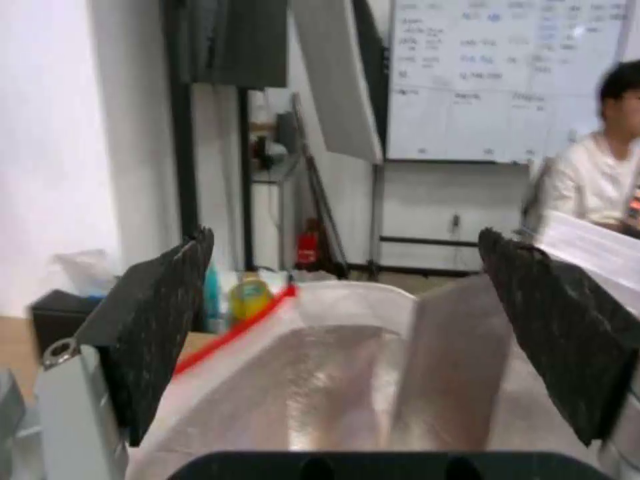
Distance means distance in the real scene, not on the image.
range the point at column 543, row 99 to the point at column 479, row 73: 518 millimetres
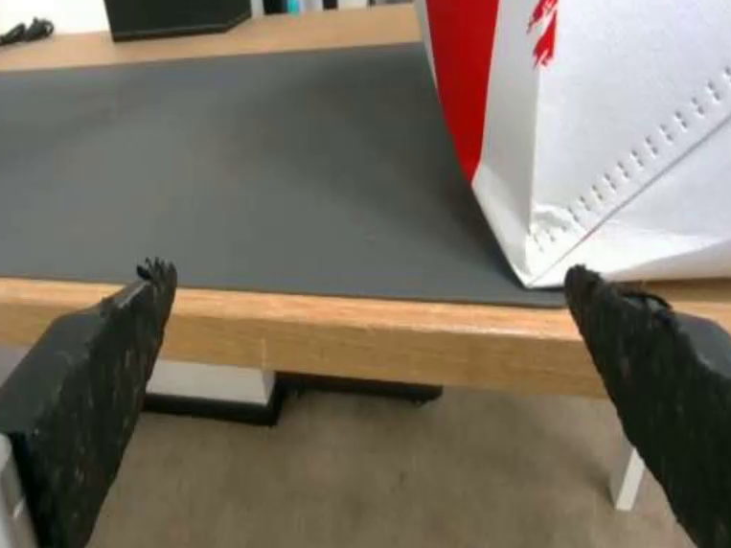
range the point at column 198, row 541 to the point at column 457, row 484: 602 millimetres
